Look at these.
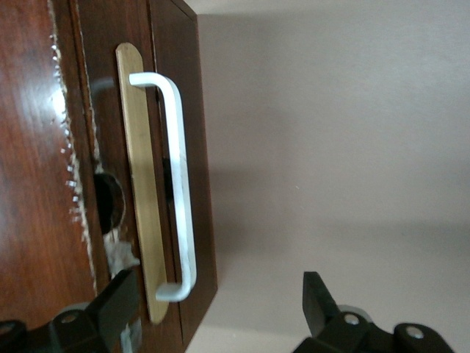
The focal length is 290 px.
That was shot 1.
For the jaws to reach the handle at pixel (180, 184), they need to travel 29 mm to the left, 56 mm up and 36 mm forward.
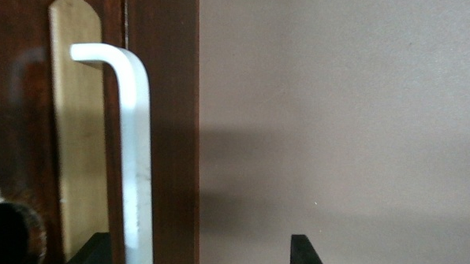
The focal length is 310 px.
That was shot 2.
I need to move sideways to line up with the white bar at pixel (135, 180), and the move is 26 mm to the left.
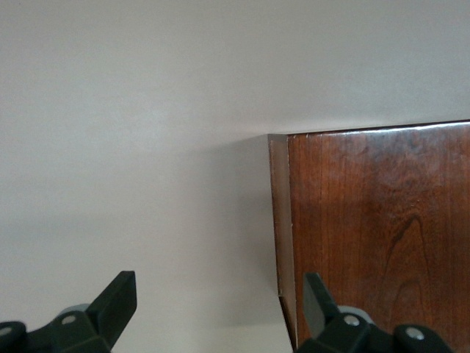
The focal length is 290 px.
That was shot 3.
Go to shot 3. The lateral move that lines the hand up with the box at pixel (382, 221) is 195 mm to the right.
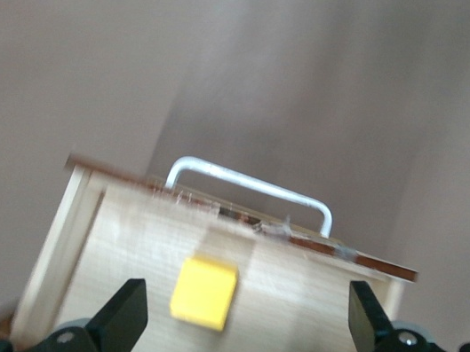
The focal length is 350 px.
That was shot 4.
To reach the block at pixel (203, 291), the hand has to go left.
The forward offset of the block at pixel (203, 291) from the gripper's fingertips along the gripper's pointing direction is 143 mm.
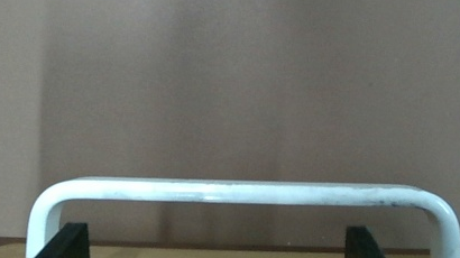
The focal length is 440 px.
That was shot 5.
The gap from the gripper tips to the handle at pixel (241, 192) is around 24 mm.
